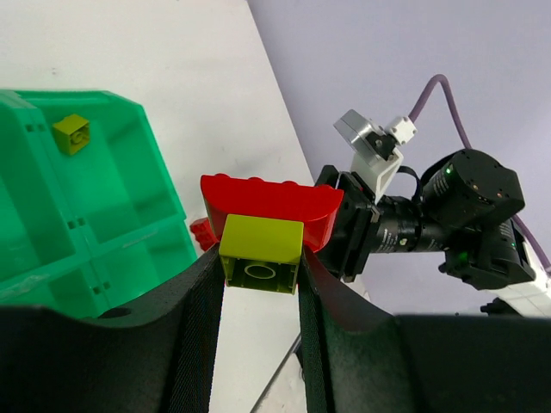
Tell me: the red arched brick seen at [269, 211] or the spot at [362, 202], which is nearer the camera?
the red arched brick seen at [269, 211]
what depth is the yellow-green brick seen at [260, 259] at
approx. 5.0 inches
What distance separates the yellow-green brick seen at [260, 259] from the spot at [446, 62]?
approx. 28.4 inches
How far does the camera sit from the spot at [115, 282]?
approx. 15.6 inches
